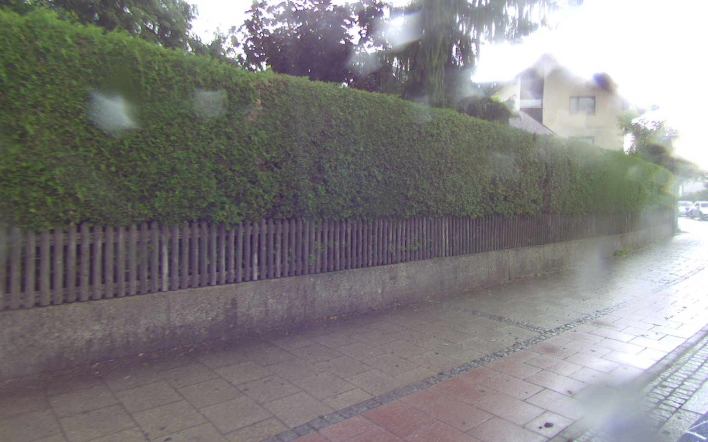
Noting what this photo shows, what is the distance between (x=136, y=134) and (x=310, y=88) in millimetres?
1922

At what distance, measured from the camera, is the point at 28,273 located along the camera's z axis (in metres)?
3.26

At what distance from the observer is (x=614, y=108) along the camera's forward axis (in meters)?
35.1

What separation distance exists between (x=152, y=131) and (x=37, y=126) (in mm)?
824

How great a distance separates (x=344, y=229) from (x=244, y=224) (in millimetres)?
1292

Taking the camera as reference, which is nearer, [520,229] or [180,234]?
[180,234]

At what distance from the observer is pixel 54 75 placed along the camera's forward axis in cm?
322

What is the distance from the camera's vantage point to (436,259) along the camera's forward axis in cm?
652

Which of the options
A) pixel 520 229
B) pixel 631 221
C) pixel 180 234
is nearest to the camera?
pixel 180 234

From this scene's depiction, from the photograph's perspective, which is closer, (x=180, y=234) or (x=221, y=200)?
(x=180, y=234)

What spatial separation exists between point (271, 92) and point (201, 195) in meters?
1.27

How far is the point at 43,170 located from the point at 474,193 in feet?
18.3

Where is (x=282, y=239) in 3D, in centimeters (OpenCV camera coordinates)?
(-73, 18, 474)

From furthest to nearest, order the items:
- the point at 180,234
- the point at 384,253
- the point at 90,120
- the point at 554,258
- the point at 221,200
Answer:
the point at 554,258
the point at 384,253
the point at 221,200
the point at 180,234
the point at 90,120

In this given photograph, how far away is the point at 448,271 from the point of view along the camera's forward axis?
670 centimetres

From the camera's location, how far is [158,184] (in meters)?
3.80

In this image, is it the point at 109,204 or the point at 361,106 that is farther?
the point at 361,106

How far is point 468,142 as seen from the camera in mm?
6871

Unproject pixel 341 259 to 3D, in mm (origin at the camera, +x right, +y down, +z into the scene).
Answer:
(-143, 419, 5341)

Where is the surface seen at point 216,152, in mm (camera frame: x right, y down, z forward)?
(-1246, -601, 4120)

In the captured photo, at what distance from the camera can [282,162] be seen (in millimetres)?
4634

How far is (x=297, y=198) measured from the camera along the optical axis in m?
4.83

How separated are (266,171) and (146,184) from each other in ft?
3.89
